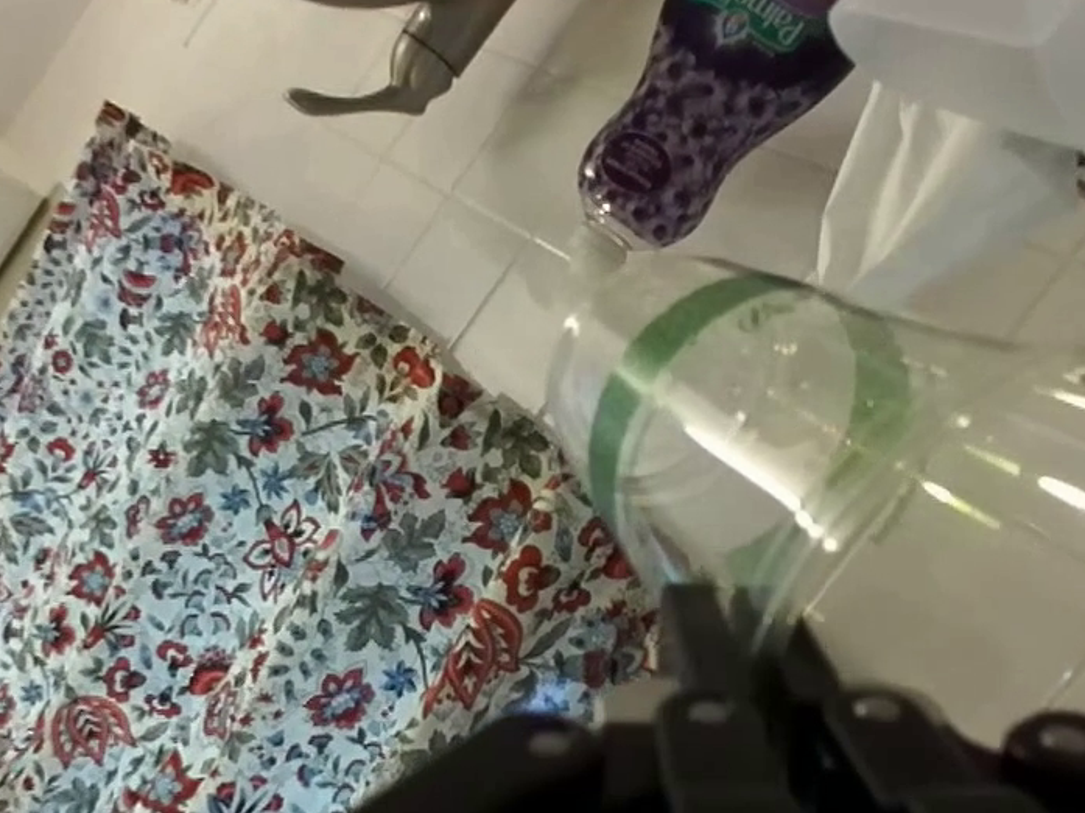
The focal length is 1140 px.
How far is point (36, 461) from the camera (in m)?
1.024
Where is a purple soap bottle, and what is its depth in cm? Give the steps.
Position in the image: (704, 100)
Edge pixels: (649, 49), (791, 122)
Size in the image = √((791 − 649)² + (122 − 49)²) = 160 px
Physical size ≈ 8.2 cm
Depth = focal length × physical size / size in the image = 1140 × 8.2 / 160 = 58.4 cm
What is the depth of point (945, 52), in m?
0.214
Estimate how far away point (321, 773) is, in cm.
59.6
